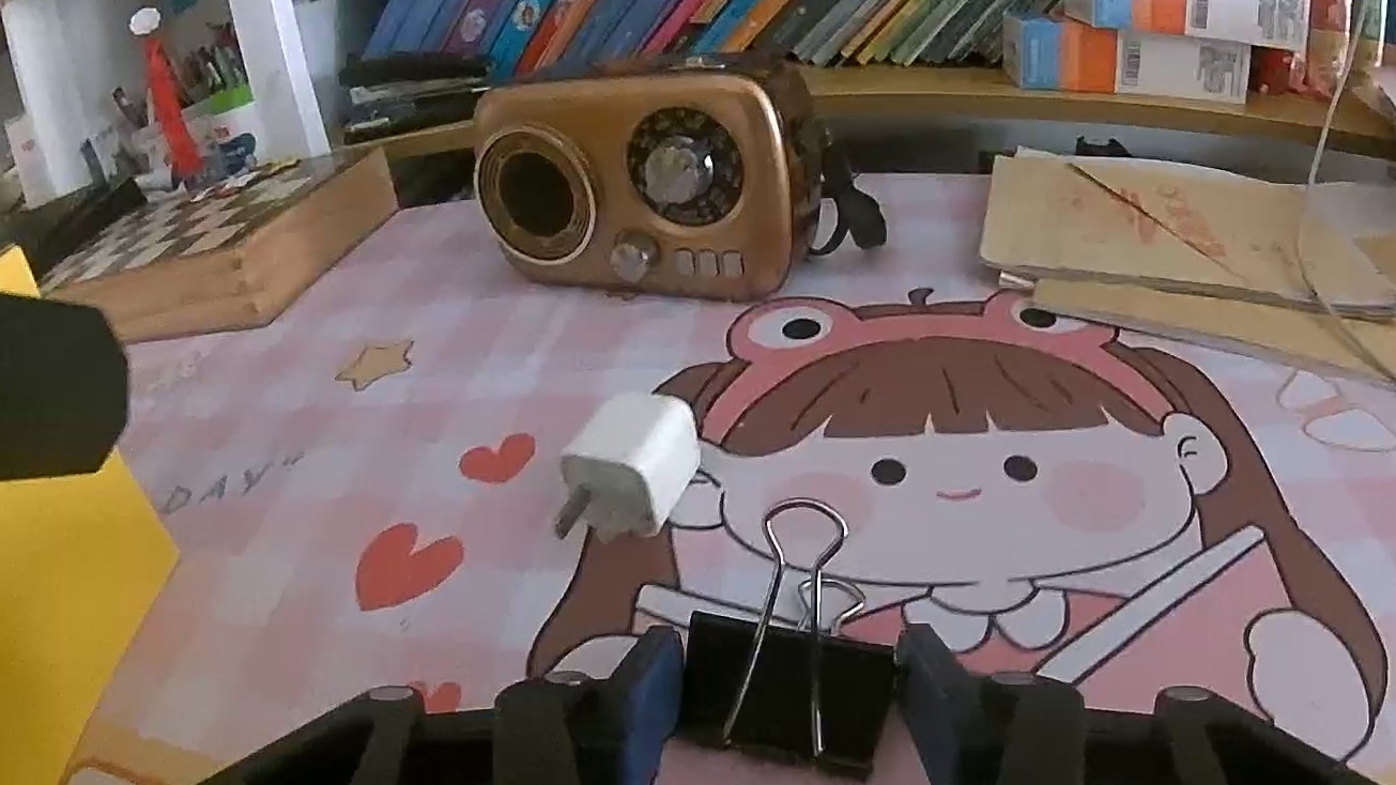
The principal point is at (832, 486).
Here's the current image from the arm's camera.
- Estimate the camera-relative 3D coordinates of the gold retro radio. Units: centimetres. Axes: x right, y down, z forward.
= (-5.1, -10.3, 27.3)
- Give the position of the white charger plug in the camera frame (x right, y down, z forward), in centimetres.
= (-3.7, 0.2, 19.2)
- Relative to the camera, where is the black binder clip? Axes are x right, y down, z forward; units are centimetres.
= (0.1, 4.8, 16.0)
